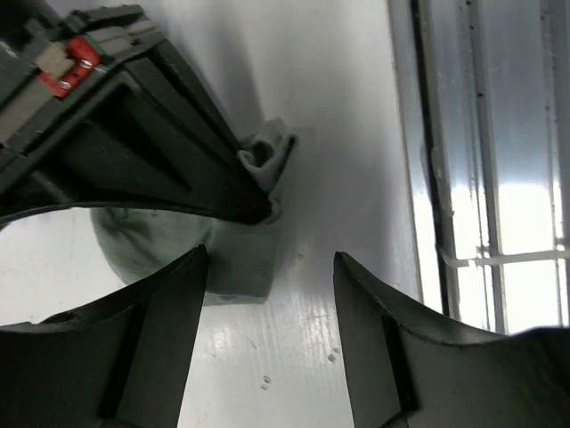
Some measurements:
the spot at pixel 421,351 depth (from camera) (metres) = 0.054
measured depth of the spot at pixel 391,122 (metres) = 0.155
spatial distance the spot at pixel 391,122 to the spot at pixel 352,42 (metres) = 0.040
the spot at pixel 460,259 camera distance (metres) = 0.154
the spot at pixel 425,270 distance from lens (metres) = 0.160
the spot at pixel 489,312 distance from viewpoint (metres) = 0.154
